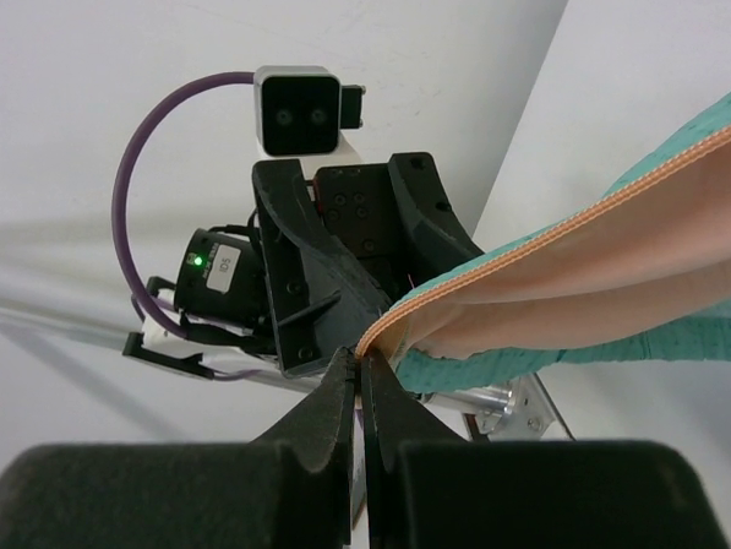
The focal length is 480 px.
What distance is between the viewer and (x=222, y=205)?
0.708 meters

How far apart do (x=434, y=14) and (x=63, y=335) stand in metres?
0.731

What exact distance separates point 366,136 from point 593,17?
316 millimetres

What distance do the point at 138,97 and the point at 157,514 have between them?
730 mm

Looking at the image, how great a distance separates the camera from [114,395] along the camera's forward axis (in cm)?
82.2

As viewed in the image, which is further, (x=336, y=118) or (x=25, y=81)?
(x=25, y=81)

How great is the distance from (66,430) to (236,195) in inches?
21.66

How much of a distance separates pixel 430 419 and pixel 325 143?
206 mm

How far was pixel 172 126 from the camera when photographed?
660 mm

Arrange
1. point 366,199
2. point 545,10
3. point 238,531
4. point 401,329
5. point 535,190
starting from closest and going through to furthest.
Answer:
point 238,531 < point 401,329 < point 366,199 < point 535,190 < point 545,10

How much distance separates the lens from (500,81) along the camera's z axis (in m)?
0.679

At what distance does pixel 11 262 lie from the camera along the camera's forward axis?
2.434 ft

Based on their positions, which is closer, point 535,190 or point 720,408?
point 720,408

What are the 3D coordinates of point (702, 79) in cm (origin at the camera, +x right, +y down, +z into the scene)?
(23.5, -13.6, 33.6)

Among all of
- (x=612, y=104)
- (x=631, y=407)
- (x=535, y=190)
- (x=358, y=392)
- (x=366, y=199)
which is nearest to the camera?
(x=358, y=392)

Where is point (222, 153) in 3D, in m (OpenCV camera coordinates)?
(-0.202, -0.168, 0.677)

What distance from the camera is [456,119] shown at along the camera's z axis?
700 mm

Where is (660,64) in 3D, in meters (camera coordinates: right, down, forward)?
(0.234, -0.167, 0.384)

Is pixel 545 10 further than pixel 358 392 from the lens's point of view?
Yes

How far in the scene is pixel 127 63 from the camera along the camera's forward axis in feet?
2.075

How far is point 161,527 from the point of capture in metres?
0.030

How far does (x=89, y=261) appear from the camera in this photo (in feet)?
2.456

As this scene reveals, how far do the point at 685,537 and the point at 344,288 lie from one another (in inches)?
6.44
